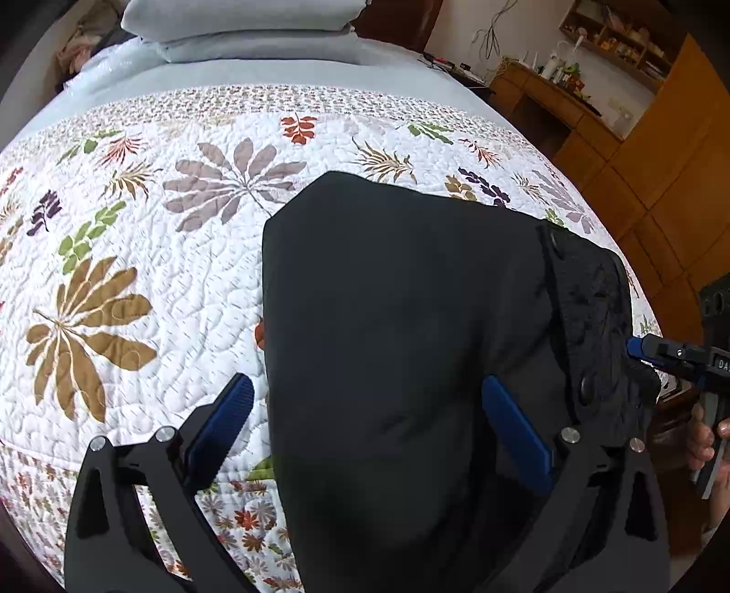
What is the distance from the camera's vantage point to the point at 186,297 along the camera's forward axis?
16.7cm

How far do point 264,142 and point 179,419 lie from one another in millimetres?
330

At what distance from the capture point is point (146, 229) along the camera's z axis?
0.18 m

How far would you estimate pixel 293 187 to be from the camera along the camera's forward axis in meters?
0.26

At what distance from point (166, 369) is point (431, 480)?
0.539 feet

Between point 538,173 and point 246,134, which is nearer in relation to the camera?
point 246,134

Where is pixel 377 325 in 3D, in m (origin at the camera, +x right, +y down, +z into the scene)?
(0.005, 0.012, 0.145)

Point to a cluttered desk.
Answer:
(554, 93)

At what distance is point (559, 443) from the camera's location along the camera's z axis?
2.40 inches

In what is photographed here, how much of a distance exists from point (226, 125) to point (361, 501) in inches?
17.75

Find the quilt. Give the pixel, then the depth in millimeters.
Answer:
(160, 273), 169 millimeters

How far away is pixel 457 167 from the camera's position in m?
0.39

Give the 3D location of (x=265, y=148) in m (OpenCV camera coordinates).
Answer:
(-0.126, -0.191, 0.294)

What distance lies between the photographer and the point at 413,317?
0.15 meters

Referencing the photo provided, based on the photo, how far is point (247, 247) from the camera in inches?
8.09

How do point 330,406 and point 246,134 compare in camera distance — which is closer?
point 330,406

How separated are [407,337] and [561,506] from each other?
111mm

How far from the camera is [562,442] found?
0.06 meters

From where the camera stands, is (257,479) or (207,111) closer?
(257,479)
